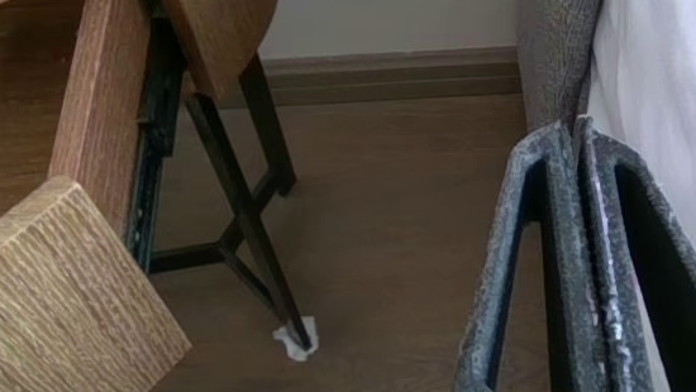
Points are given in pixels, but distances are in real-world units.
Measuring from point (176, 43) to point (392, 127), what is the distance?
72.1cm

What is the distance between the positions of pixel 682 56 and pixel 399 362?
71.4 cm

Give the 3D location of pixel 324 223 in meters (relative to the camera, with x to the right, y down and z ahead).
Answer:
(-0.029, 0.037, 1.156)

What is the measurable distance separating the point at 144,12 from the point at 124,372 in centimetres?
20.8

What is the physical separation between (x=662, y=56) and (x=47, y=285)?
0.32 m

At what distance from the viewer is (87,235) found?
362 mm

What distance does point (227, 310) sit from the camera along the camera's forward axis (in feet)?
3.63

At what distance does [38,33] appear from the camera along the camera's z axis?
56.2 cm

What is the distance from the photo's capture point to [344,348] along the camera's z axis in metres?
1.05

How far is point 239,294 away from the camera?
44.16 inches

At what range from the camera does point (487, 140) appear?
1.22 m

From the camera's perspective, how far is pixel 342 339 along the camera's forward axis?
1.05m

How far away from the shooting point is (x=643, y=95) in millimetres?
462

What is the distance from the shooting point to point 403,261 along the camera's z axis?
111.8 cm

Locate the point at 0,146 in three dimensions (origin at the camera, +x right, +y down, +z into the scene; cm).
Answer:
(-20.1, -3.0, 52.5)

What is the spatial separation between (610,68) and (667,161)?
0.790 ft

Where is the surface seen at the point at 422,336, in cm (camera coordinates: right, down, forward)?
(9.5, 17.9, 103.9)
